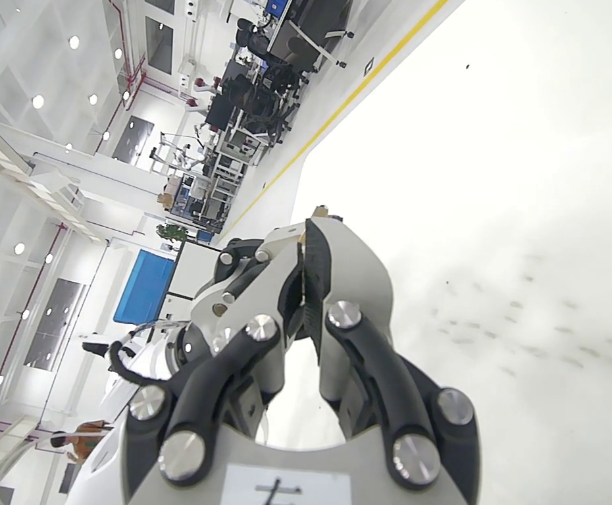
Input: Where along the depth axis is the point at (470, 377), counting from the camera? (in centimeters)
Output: 20.7 cm
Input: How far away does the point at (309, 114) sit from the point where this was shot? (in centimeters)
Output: 368.8 cm
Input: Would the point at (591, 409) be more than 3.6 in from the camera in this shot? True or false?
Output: True
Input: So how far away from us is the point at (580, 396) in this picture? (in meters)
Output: 0.151 m
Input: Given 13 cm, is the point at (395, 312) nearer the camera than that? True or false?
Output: False
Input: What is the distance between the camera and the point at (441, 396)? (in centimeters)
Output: 7.3 cm
